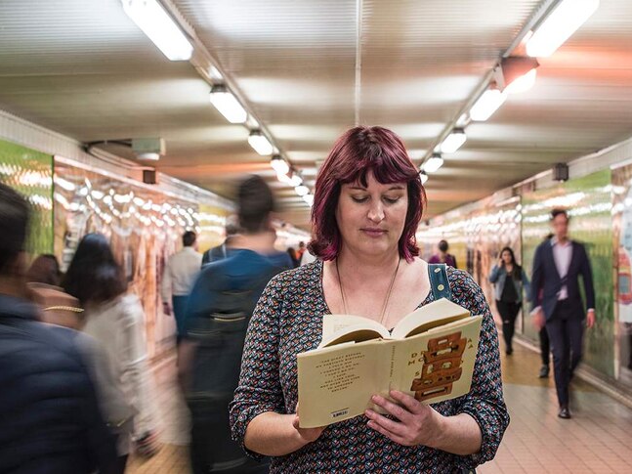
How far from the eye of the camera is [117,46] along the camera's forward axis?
5.03m

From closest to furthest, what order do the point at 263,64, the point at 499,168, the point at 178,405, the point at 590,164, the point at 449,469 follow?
the point at 449,469 < the point at 178,405 < the point at 263,64 < the point at 590,164 < the point at 499,168

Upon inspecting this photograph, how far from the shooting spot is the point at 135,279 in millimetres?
11196

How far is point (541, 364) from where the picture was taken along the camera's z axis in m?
10.9

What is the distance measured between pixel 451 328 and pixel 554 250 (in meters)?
6.28

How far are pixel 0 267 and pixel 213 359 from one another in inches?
50.6

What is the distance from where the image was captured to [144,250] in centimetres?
1175

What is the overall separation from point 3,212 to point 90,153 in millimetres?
8051

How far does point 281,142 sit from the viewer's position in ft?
31.8

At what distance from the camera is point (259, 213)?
10.5 ft

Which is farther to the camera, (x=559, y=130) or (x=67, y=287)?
(x=559, y=130)

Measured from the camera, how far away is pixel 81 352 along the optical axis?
1779 millimetres

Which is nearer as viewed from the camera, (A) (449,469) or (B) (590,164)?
(A) (449,469)

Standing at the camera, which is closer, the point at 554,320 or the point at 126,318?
the point at 126,318

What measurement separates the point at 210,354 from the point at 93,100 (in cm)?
460

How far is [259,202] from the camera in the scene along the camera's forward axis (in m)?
3.23

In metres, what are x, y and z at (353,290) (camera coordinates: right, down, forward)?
(0.10, 0.15, 1.87)

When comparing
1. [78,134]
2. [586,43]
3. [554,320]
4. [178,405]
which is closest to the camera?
[178,405]

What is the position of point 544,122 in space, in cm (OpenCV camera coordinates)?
(266, -133, 767)

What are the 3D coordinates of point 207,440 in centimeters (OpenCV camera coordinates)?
(-45, 84, 282)

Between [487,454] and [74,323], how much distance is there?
2358 mm

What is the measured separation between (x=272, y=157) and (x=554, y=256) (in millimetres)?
4953

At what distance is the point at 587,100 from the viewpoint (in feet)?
21.2
